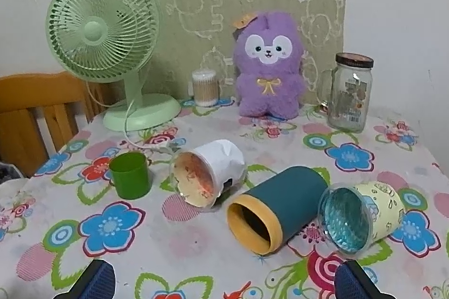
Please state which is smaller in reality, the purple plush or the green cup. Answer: green cup
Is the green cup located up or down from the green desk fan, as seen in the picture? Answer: down
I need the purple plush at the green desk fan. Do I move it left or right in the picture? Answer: left
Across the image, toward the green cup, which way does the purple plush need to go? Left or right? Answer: left
